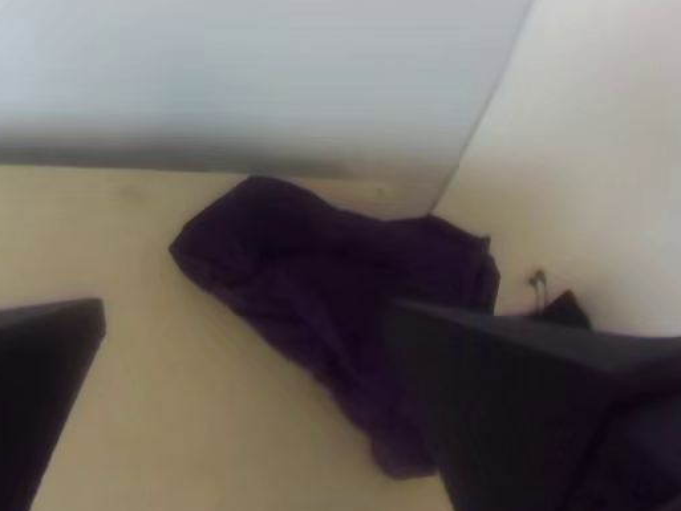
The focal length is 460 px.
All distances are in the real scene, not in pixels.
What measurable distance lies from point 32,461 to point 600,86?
80.7 cm

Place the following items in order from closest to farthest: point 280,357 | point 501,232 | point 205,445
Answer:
point 205,445 < point 280,357 < point 501,232

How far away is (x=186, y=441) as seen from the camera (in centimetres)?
30.1

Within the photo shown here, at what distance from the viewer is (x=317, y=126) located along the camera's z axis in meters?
0.718

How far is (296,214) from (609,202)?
0.676m

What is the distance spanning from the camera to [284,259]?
363mm

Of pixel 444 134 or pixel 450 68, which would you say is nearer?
pixel 450 68

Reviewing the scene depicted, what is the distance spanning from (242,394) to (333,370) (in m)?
0.074

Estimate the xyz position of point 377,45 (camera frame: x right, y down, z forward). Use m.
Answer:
(0.065, -0.307, 0.628)

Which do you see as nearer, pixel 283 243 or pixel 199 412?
pixel 199 412

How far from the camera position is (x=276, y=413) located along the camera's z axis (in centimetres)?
34.0

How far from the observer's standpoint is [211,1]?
19.59 inches

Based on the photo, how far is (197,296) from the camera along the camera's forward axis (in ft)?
1.258

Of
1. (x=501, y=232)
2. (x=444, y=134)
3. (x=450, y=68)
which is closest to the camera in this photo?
(x=450, y=68)

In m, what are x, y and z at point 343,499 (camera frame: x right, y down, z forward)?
(0.010, 0.184, 0.310)

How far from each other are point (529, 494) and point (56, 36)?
2.099ft

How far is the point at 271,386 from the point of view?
13.90 inches

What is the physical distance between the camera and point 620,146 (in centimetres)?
66.2

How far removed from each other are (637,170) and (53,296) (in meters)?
0.873

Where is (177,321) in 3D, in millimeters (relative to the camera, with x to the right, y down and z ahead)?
(-134, 58, 361)

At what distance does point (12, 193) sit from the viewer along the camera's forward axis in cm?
37.6

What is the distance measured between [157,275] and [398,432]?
0.800 feet

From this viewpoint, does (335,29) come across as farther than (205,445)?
Yes
